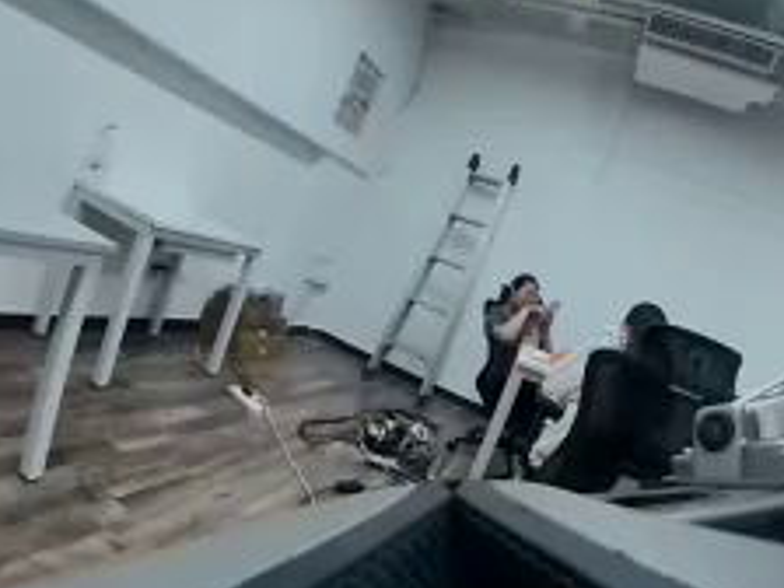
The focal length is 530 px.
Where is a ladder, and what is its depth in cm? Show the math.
Position in the image: (446, 281)
Edges: (407, 359), (492, 175)
Span in the image = sqrt((492 - 407)**2 + (359 - 175)**2) = 203 px
Real span ~ 157.7 cm
Distance = focal length * real span / span in the image = 530 * 157.7 / 203 = 411.7 cm
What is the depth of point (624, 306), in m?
3.70
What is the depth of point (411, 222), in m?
4.19
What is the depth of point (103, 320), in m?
2.40
